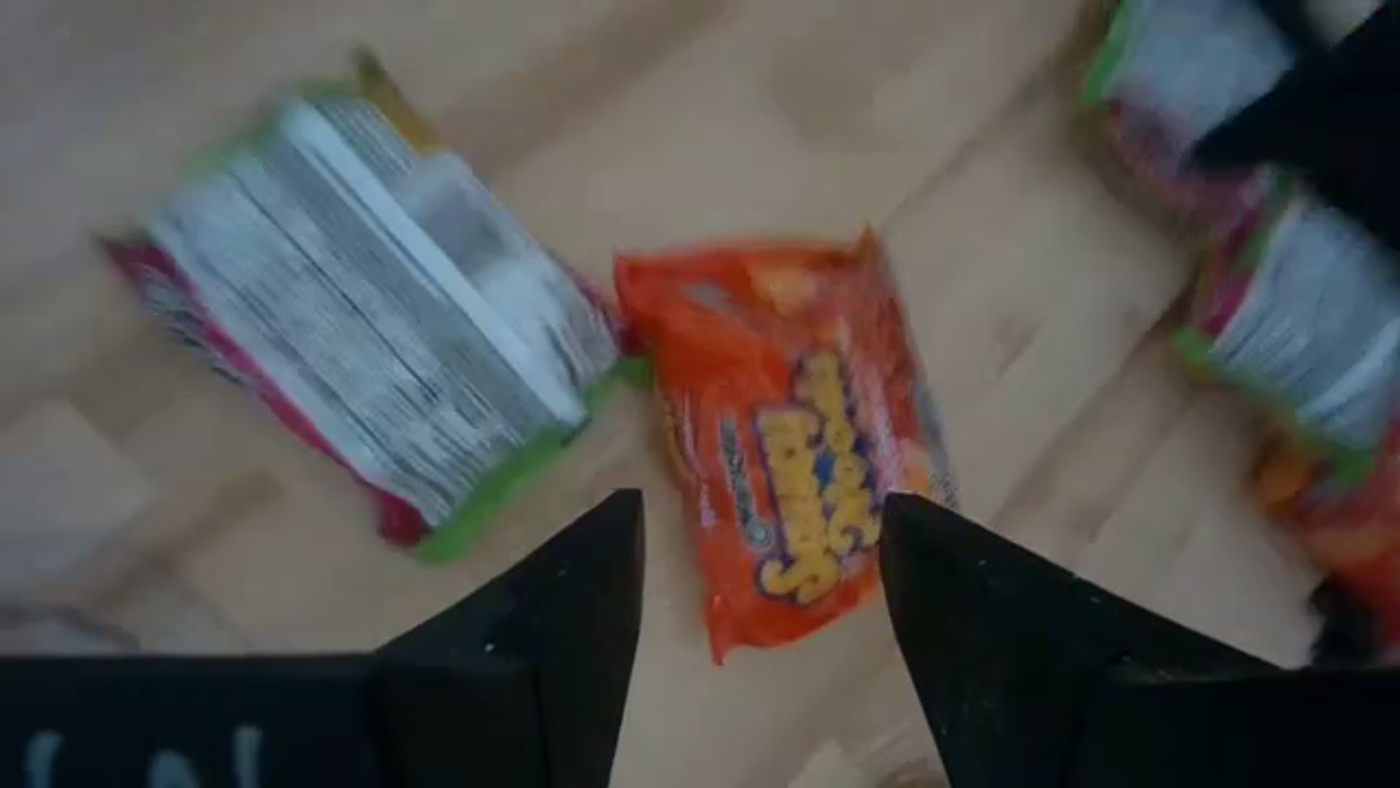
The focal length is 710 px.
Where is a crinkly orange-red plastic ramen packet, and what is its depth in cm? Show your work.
Location: (766, 320)
Edge pixels: (749, 247), (844, 611)
Size in pixels = √((844 - 749)² + (611 - 247)²) = 376 px
Physical size ≈ 14.1 cm
Distance from the camera = focal length · physical size / size in pixels = 710 · 14.1 / 376 = 26.6 cm
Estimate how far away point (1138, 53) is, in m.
0.345
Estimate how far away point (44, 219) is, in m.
0.217
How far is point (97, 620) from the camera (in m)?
0.213
